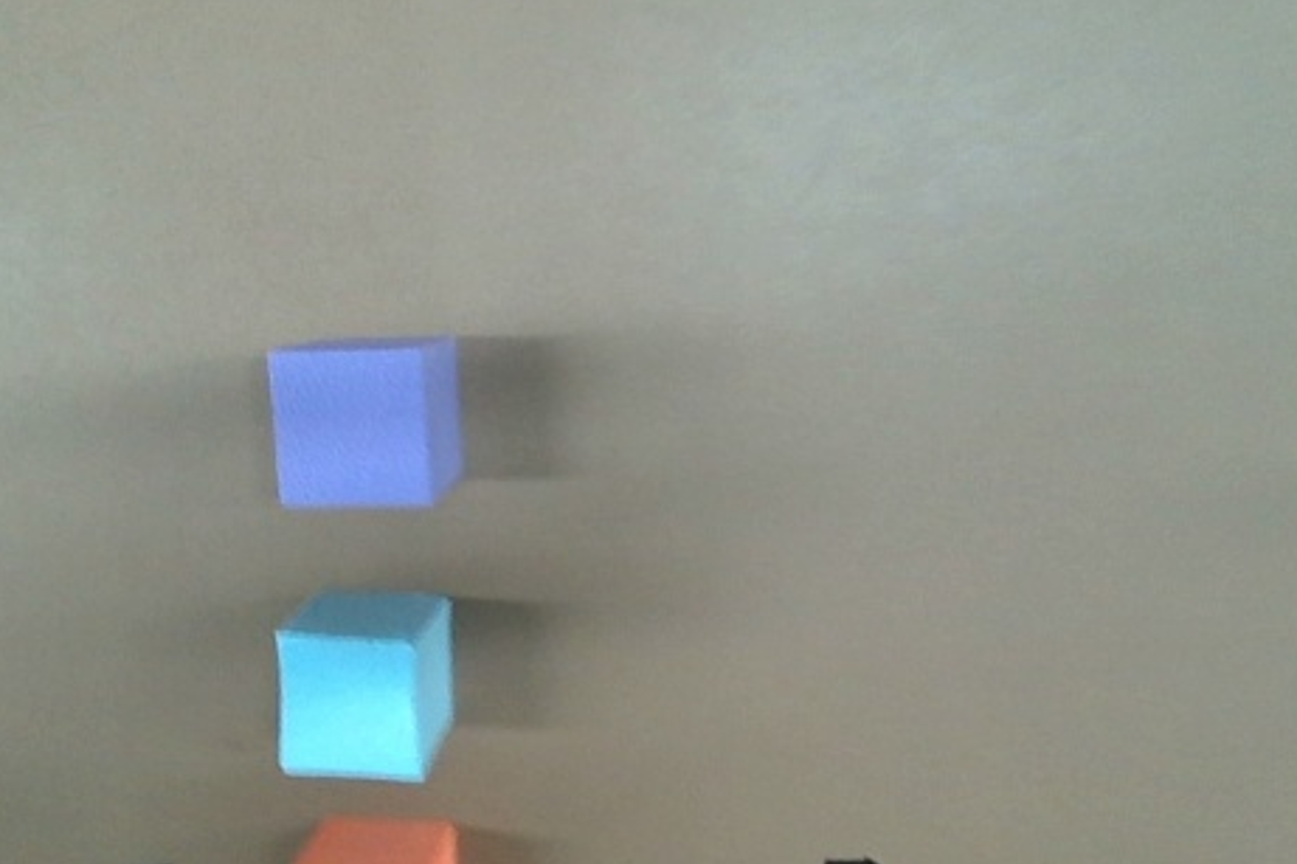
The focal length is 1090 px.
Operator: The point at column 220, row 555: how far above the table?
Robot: Roughly 0.0 cm
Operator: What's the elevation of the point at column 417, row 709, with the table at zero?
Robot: Roughly 6.1 cm
